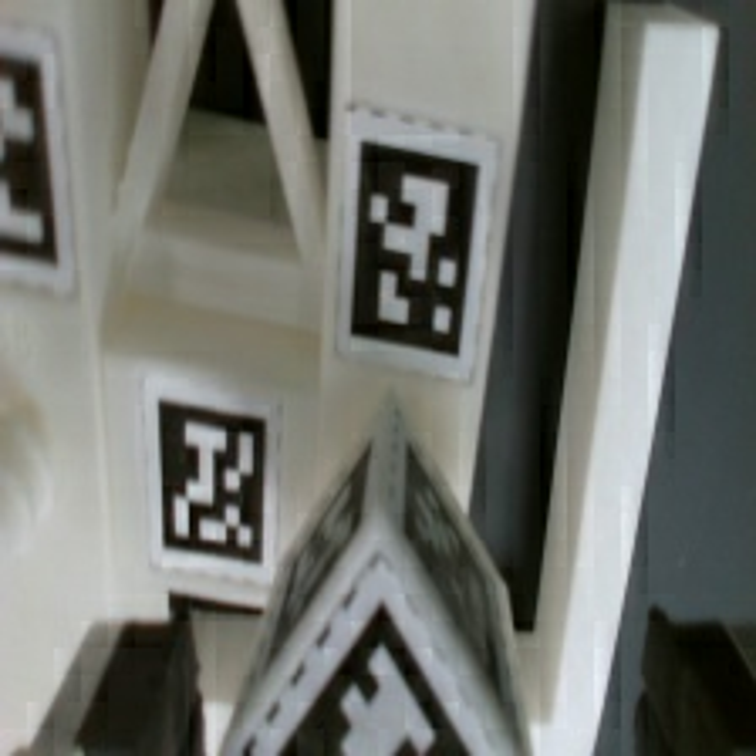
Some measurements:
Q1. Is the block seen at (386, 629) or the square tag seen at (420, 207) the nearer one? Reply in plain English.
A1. Depth-wise, of the block seen at (386, 629) and the square tag seen at (420, 207), the nearer is the block.

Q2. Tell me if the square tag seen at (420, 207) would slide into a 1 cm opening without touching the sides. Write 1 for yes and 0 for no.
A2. 0

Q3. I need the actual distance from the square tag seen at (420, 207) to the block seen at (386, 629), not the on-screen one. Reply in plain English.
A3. The 3D distance between the square tag seen at (420, 207) and the block seen at (386, 629) comes to 4.0 cm.

